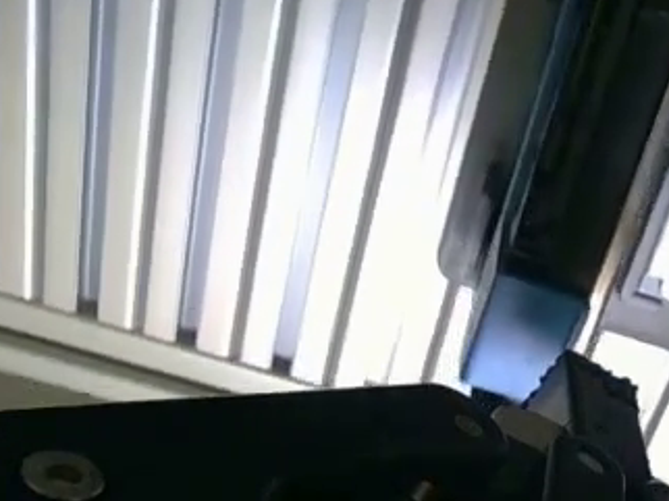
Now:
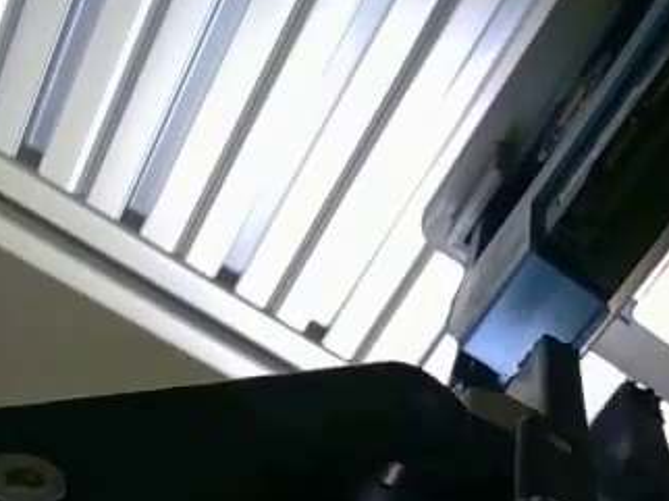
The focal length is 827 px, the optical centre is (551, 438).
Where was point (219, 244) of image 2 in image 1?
[265, 336]
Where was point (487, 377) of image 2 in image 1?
[495, 399]
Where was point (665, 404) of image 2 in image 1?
out of view
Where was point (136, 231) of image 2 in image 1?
[191, 347]
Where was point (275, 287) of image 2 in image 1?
[325, 361]
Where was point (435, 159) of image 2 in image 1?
[434, 199]
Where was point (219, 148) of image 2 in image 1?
[241, 250]
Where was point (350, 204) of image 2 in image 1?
[370, 265]
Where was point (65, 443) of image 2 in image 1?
on the gripper
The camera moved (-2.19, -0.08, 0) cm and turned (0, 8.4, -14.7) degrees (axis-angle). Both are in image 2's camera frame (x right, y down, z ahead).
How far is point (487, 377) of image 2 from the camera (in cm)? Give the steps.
Match in image 1: (495, 399)
Lens distortion: small
Corrected for the turn = (495, 399) rotated by (0, -8.4, 14.7) degrees = (385, 369)
Shift in x = 385 - 487 = -102 px
Pixels from centre = 385 - 551 = -166 px
Depth = (focal length × move right - pixels from centre × move ahead) / shift = (827 × (-2.19) - (-166) × 0) / (-102) = (-1811.13 - 0) / (-102) = -1811.13 / (-102) = 17.8 cm
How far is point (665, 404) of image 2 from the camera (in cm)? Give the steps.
Match in image 1: out of view, so can't triangulate
Estimated depth ≈ 35.7 cm
